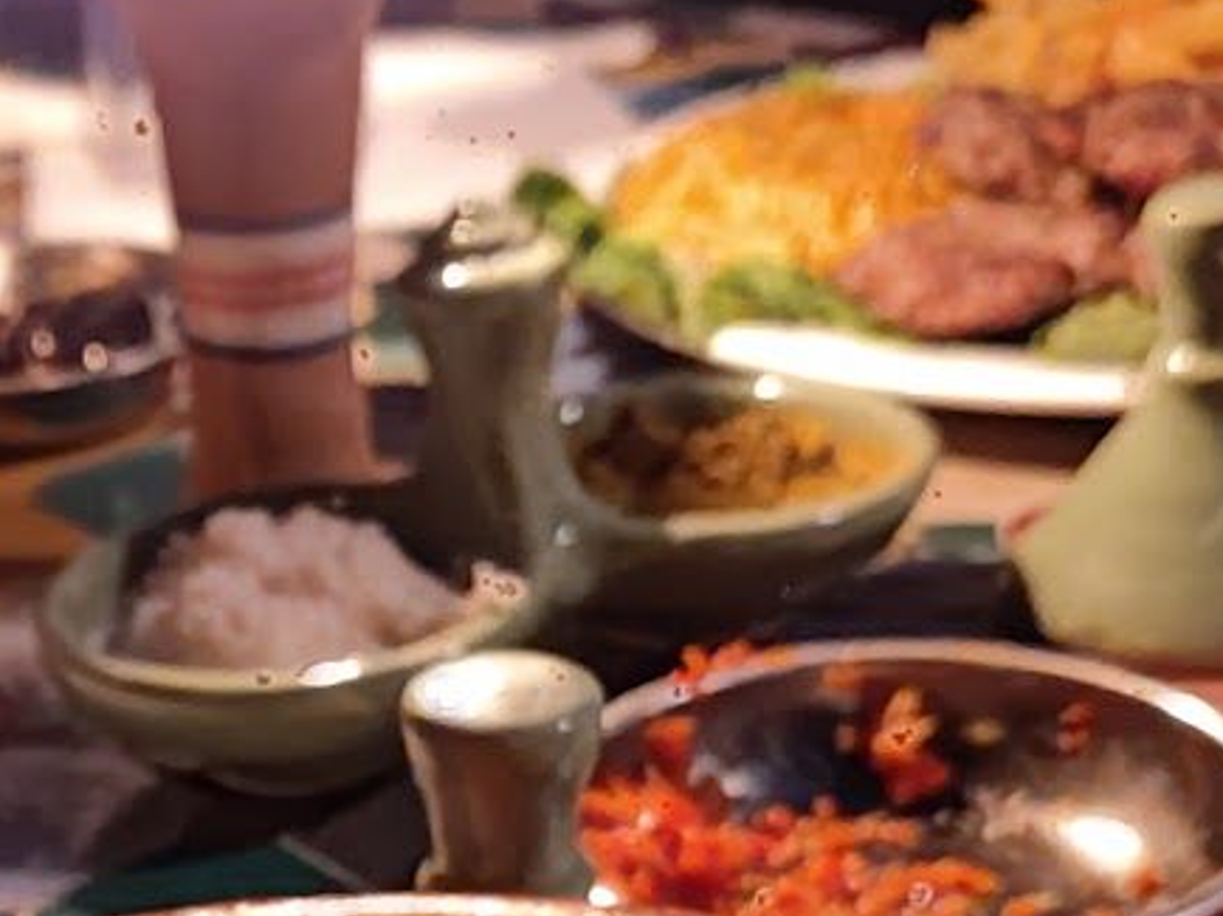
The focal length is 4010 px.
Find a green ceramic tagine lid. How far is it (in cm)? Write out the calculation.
Pixel: (1210, 474)
Opposite edges: (1204, 666), (1213, 178)
Span in the image = √((1213 − 1204)² + (666 − 178)²) = 488 px
Physical span ≈ 7.6 cm
Distance from the camera = focal length × physical span ÷ span in the image = 4010 × 7.6 ÷ 488 = 62.5 cm
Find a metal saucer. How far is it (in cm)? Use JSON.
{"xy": [1018, 796], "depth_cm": 56.1}
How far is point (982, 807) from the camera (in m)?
0.562
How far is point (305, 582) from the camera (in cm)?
62.3
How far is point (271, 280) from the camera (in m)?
0.667
